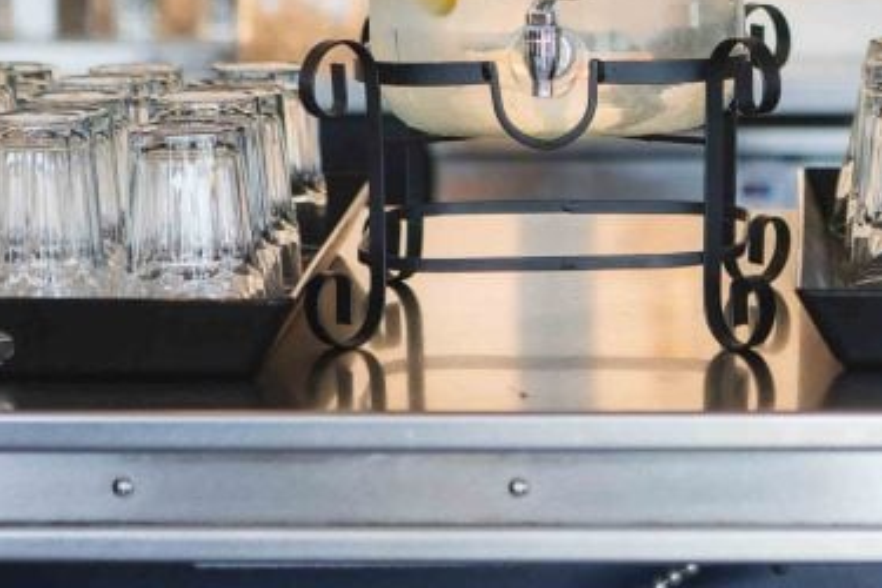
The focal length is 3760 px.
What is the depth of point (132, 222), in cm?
211.8
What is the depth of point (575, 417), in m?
2.027
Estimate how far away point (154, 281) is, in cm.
211.6
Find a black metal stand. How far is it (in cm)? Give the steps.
Position in the image: (408, 215)
Edges: (365, 186), (784, 219)
Size in pixels = √((784 − 365)² + (219 − 186)²) = 420 px
Physical size ≈ 24.3 cm
Depth = focal length × physical size ÷ size in pixels = 3760 × 24.3 ÷ 420 = 217.5 cm
